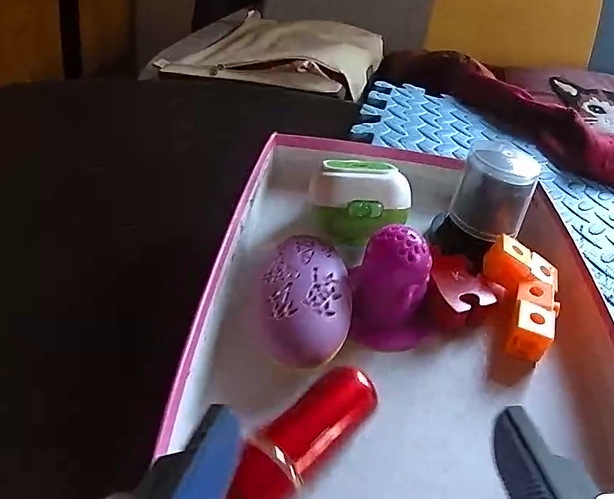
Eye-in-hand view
depth excess of pixel (258, 257) over pixel (341, 280): 4.4 centimetres
spatial distance pixel (237, 40) to pixel (521, 323): 69.3 centimetres
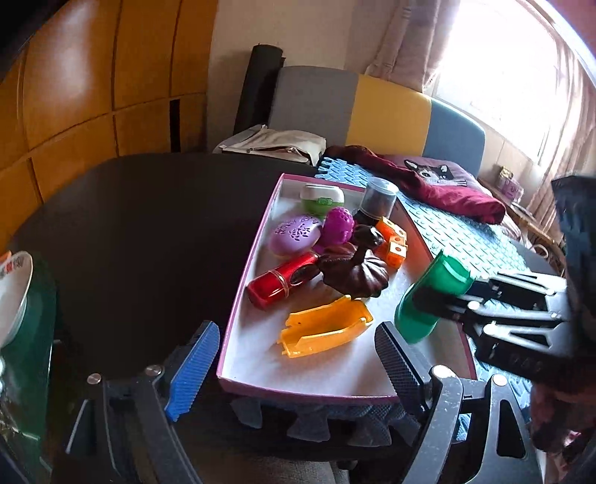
spatial distance pixel (468, 376) to pixel (209, 421): 19.8 centimetres
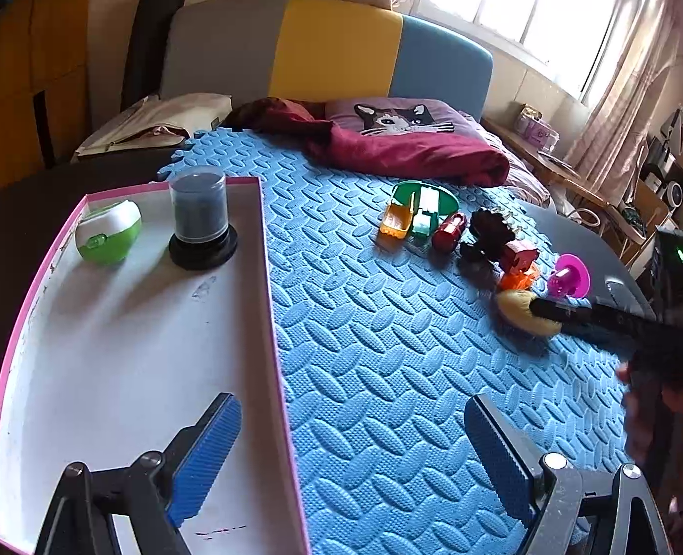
spatial distance pixel (300, 399) to pixel (299, 124): 38.3 centimetres
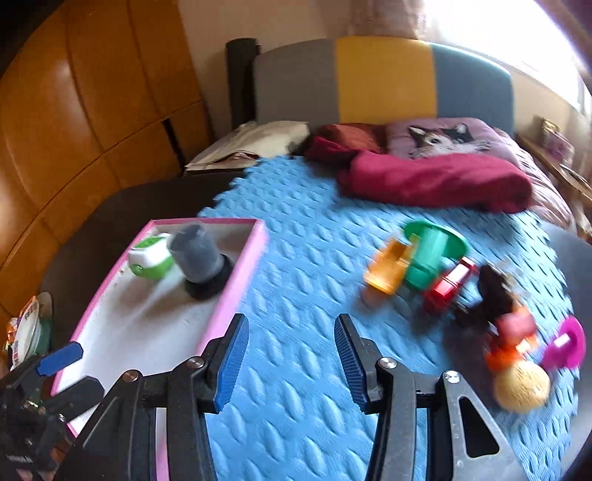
spatial distance pixel (366, 80) to pixel (411, 262): 80.1 centimetres
